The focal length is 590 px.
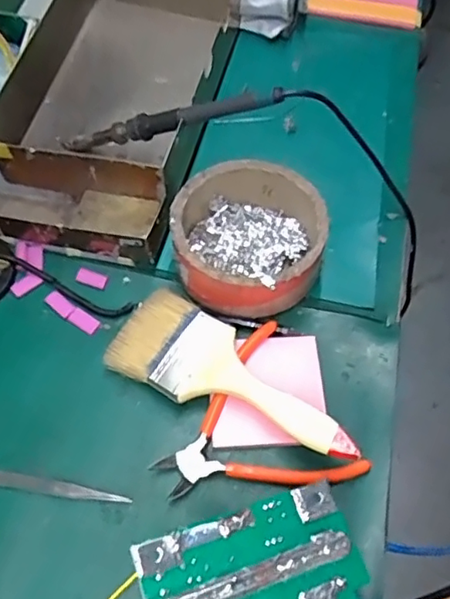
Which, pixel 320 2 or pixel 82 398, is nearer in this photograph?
pixel 82 398

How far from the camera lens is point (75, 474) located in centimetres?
41.8

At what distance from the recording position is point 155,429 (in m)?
0.438

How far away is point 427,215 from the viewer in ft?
4.805

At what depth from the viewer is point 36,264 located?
49.5cm

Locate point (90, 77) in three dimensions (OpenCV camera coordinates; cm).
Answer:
(-13.0, -21.5, 58.7)

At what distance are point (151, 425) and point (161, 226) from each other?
16.1 centimetres

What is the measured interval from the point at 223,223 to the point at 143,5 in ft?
0.947

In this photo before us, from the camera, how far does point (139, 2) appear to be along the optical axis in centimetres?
63.7

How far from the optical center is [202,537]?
332mm

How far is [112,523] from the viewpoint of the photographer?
1.324 feet

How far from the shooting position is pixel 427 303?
4.710 feet

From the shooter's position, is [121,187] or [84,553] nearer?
[84,553]

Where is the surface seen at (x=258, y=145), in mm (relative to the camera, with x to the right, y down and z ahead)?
(34, -153, 591)

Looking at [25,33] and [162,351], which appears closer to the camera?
[162,351]

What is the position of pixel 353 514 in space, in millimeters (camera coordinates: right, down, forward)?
(90, 152, 402)

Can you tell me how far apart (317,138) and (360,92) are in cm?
9.3

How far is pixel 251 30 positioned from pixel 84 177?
28.6 cm

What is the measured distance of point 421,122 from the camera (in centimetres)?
152.8

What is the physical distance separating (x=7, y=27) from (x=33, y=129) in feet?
0.305

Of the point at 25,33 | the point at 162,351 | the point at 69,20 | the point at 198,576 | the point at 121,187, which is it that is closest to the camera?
the point at 198,576

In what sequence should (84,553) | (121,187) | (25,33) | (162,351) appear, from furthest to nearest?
(25,33) > (121,187) > (162,351) > (84,553)

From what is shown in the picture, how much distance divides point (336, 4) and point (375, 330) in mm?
401
